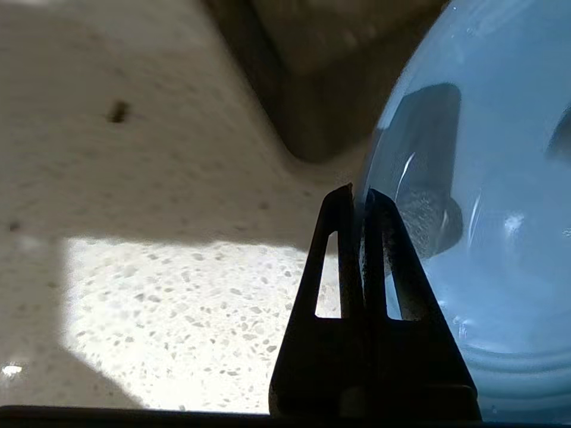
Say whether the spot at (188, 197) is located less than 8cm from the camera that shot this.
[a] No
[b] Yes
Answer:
[a]
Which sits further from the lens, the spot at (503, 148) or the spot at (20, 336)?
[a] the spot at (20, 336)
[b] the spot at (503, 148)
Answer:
[a]
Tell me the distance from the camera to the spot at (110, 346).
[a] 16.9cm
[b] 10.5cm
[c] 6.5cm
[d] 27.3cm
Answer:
[a]
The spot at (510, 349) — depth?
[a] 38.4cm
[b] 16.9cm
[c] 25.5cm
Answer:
[b]
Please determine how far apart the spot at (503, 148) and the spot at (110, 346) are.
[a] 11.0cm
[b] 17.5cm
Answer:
[b]
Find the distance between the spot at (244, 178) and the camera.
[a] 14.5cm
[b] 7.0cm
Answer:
[a]
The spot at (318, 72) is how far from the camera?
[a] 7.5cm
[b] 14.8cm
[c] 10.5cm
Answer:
[b]
